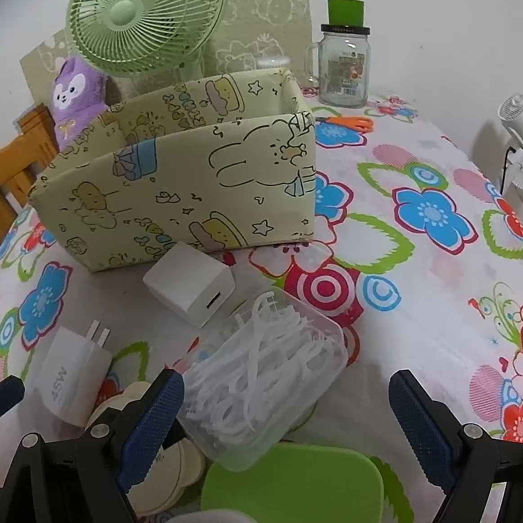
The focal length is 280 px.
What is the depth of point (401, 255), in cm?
18.9
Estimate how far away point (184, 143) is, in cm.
11.8
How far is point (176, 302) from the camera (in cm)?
15.2
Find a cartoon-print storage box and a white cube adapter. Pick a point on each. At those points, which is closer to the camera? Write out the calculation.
Cartoon-print storage box: at (209, 164), depth ≈ 13.1 cm
White cube adapter: at (188, 282), depth ≈ 15.8 cm
Compare the depths: 13.1 < 15.8
Answer: cartoon-print storage box
